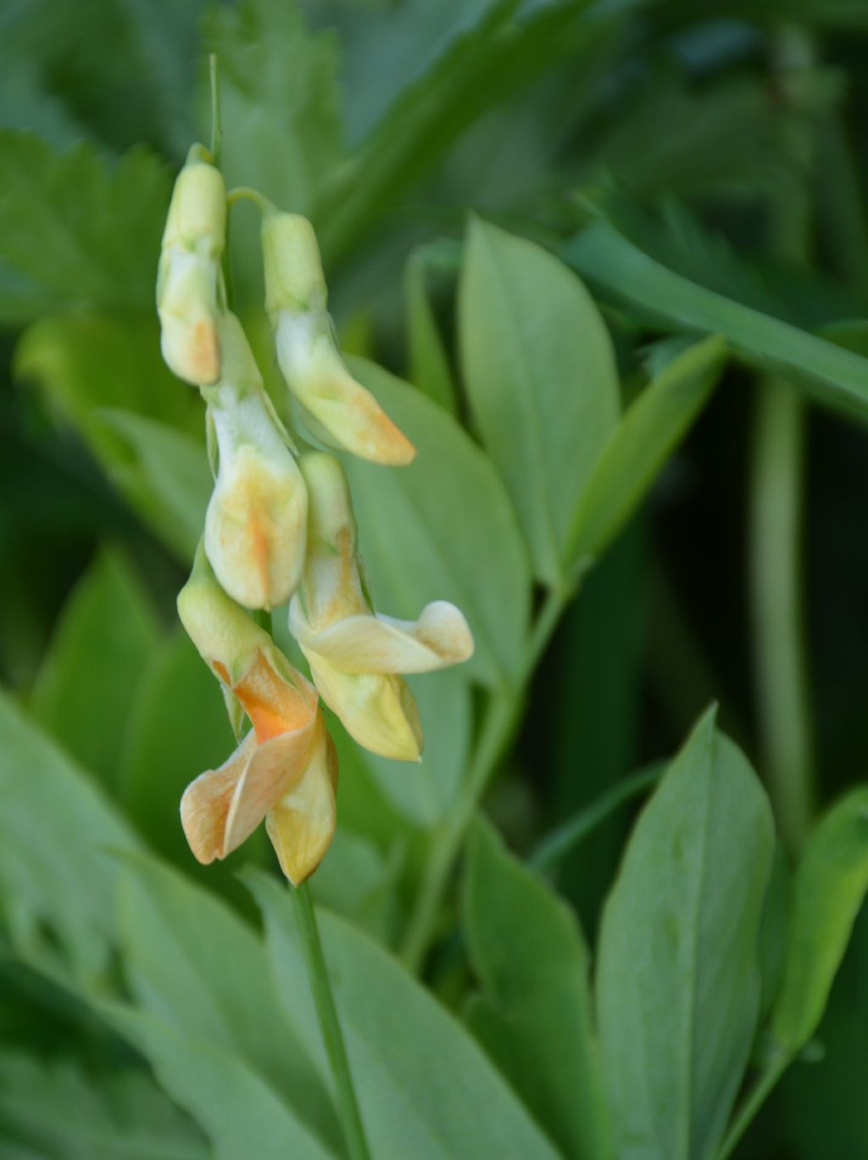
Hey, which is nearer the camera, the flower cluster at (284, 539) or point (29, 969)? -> flower cluster at (284, 539)
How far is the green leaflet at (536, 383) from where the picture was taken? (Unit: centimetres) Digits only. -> 17.7
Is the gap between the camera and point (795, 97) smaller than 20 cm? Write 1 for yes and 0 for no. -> 0
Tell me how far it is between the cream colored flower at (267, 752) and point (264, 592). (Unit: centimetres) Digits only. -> 1.2
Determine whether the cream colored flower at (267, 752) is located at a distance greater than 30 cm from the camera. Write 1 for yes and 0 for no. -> 0
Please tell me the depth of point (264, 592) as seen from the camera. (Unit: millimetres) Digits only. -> 137
